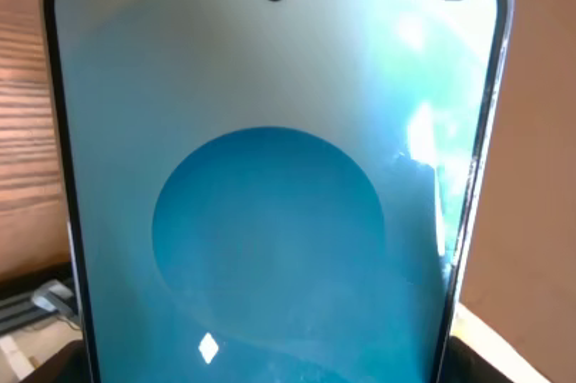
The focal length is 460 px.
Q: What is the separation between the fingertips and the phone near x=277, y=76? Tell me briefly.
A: Measured at the fingertips, my distance to the phone near x=277, y=76 is 5.8 cm.
